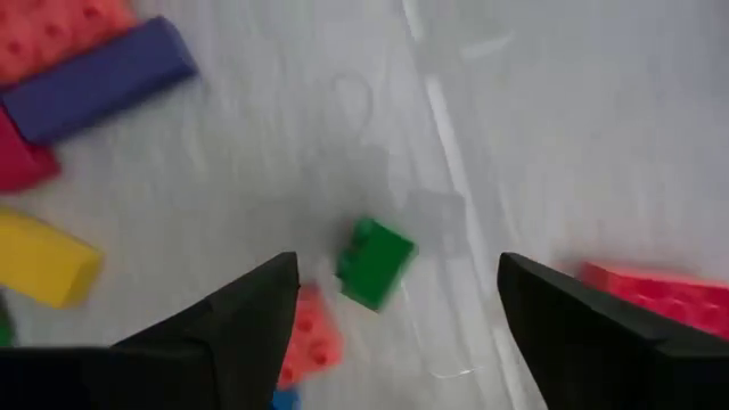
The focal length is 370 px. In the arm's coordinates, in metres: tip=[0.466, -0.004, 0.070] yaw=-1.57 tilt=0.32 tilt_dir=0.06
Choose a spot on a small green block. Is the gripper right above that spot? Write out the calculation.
Small green block: at (375, 262)
Spot straight below the gripper: (391, 249)
Gap right in the image ~ -0.006 m
Gap up in the image ~ -0.006 m
Image right, in the arm's axes = (cos(yaw), sin(yaw)) = (cos(-1.57), sin(-1.57)) = (0.001, -1.000)
Image up, in the arm's axes = (-sin(yaw), cos(yaw)) = (1.000, 0.001)
Move = gap right * image right + gap up * image up = -0.006 * (0.001, -1.000) + (-0.006) * (1.000, 0.001) = (-0.006, 0.006) m
Goal = tip + move = (0.466, -0.004) + (-0.006, 0.006) = (0.460, 0.002) m
Length of the move = sqrt((-0.006)**2 + 0.006**2) = 0.008 m
Lined up (within 0.02 m)? 0.008 < 0.02, so yes
